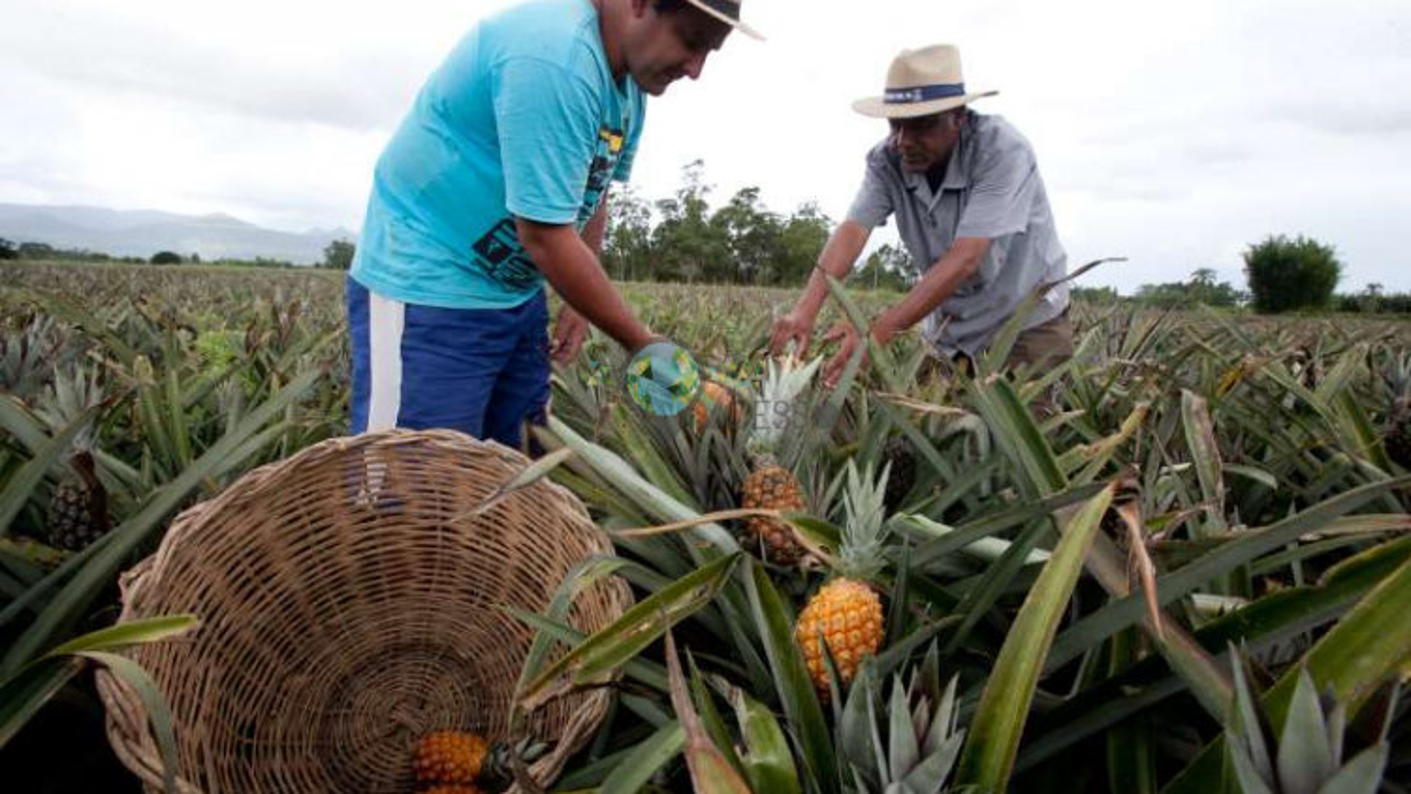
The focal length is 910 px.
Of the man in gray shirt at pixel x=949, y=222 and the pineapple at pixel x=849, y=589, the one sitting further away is the man in gray shirt.
